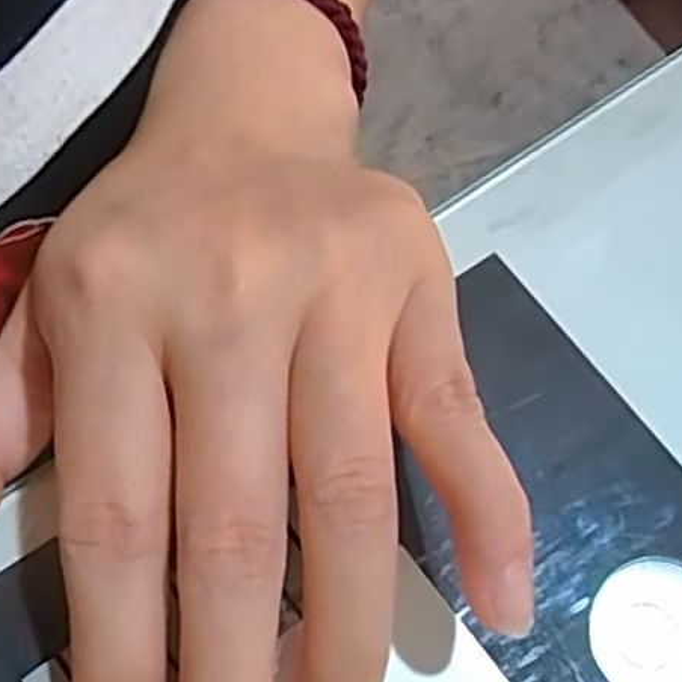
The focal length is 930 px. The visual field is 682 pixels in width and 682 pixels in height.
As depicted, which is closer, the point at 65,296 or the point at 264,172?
the point at 65,296

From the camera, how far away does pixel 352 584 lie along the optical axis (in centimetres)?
14.4

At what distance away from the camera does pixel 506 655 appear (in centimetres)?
16.8

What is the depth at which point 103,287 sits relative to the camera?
0.15m

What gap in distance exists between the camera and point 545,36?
1328mm

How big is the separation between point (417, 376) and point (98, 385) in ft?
0.17

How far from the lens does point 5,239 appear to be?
18.2cm

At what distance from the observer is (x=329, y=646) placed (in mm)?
145

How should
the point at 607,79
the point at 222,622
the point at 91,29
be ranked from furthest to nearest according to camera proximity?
the point at 607,79 → the point at 91,29 → the point at 222,622

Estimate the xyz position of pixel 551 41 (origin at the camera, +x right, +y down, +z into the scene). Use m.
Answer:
(0.284, -0.402, 1.326)

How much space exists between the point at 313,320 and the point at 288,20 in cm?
10.8

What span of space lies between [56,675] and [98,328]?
6.4 centimetres

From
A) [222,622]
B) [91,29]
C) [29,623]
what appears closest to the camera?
[222,622]

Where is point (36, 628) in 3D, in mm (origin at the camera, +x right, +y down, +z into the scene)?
(-57, 54, 168)

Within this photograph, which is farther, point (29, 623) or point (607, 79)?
point (607, 79)

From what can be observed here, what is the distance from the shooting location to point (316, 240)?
0.529 feet

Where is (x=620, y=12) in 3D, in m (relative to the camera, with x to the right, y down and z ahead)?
(0.379, -0.441, 1.336)

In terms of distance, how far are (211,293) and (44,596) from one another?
69 millimetres

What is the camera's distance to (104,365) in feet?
0.49

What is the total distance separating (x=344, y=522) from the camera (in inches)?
5.62

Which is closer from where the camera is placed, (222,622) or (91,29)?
(222,622)

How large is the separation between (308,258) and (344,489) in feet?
0.13
